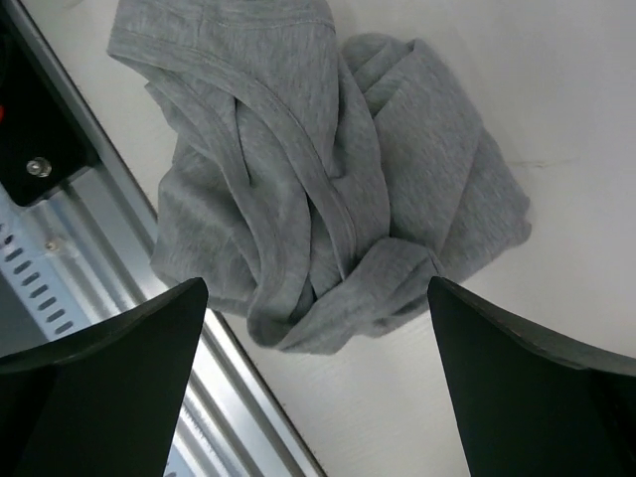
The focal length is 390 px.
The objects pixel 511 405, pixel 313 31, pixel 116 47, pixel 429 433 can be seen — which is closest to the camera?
pixel 511 405

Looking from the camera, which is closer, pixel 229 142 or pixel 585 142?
pixel 229 142

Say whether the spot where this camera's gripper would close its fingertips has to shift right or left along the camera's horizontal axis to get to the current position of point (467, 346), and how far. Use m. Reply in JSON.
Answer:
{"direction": "right", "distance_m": 0.045}

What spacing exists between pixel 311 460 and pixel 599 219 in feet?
0.862

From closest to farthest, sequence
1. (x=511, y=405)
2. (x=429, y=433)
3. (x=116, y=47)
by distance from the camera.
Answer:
(x=511, y=405), (x=116, y=47), (x=429, y=433)

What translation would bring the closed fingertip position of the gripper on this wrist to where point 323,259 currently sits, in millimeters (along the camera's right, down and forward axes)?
(4, -9, 66)

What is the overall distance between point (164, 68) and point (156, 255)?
110mm

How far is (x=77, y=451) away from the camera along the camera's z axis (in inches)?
2.92

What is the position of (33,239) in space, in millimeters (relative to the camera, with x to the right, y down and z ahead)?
(-209, -3, 281)

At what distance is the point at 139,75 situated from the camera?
25.8 centimetres

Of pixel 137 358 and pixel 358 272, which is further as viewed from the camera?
pixel 358 272

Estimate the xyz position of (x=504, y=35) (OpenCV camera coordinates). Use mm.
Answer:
(113, -127, 235)

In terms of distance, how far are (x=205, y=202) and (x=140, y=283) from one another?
0.352 feet

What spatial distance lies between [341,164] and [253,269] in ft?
0.243

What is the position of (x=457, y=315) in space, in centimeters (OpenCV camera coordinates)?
(4.4, 2.3, 12.2)

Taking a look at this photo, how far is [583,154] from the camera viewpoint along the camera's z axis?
24.2 centimetres

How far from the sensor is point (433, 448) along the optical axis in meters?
0.281

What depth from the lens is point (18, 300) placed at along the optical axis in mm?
291

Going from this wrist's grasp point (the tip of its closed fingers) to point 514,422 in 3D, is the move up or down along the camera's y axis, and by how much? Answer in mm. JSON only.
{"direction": "down", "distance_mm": 23}

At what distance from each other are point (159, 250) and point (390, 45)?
0.596 ft

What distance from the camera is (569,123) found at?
0.786 feet

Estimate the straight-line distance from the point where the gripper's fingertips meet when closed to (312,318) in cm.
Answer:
8.2

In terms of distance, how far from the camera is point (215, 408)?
290mm

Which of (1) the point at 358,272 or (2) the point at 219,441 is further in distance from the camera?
(2) the point at 219,441

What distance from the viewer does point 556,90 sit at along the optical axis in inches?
9.34

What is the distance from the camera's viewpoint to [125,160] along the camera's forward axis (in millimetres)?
268

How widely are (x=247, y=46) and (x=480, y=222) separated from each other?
0.543 ft
